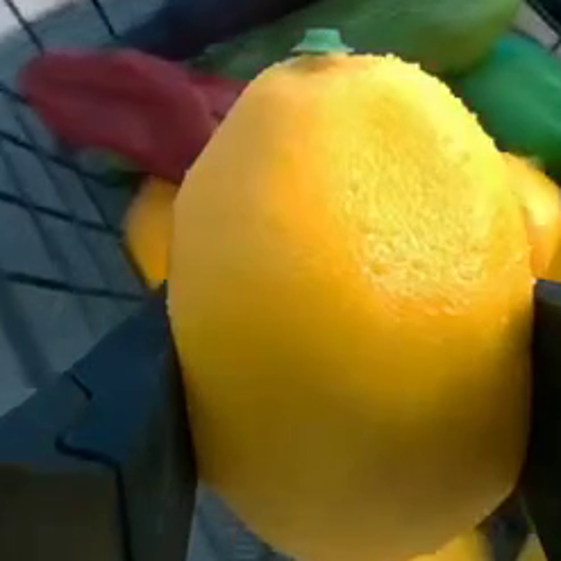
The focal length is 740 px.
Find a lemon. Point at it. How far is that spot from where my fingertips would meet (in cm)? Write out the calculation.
Where the fingertips would meet: at (339, 307), depth ≈ 10.9 cm
Lemon: at (353, 271), depth ≈ 7.8 cm
Ahead = object depth − fingertip depth = 7.8 − 10.9 = -3.1 cm
Right of the fingertips ≈ -0.2 cm
Down from the fingertips ≈ -0.9 cm
Straight-line distance = √(ahead² + right² + down²) = √((-3.1)² + (-0.2)² + (-0.9)²) = 3.2 cm
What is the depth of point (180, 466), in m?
0.081
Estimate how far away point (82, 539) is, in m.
0.051
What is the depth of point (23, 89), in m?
0.257
